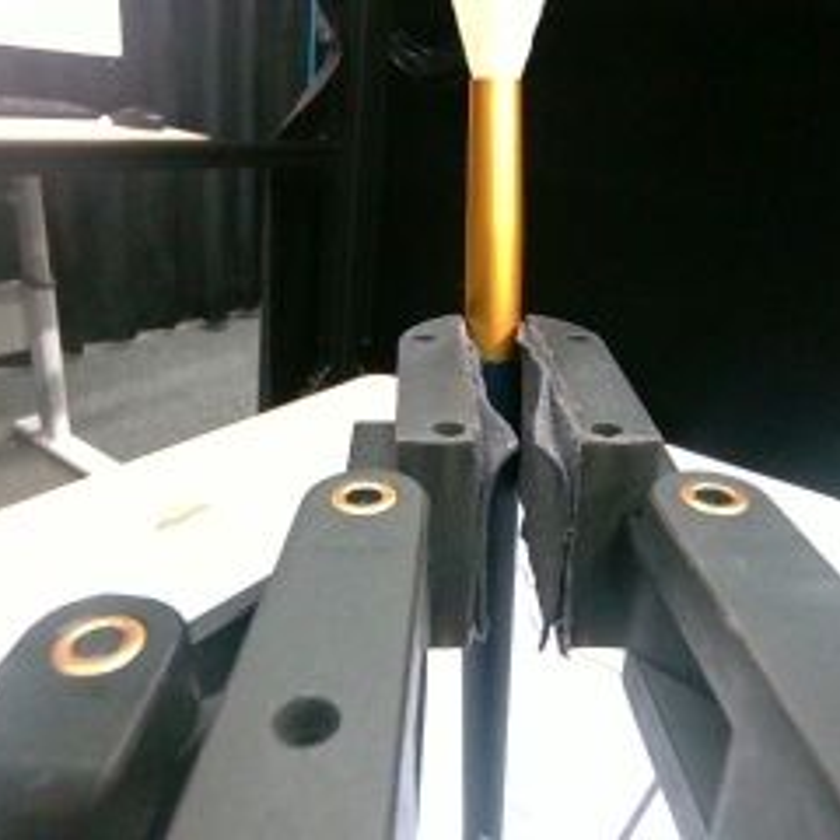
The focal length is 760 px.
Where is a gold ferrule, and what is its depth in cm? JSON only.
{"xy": [495, 138], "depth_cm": 10.7}
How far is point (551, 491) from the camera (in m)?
0.09
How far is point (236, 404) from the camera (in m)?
2.13
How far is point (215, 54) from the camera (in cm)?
234.9
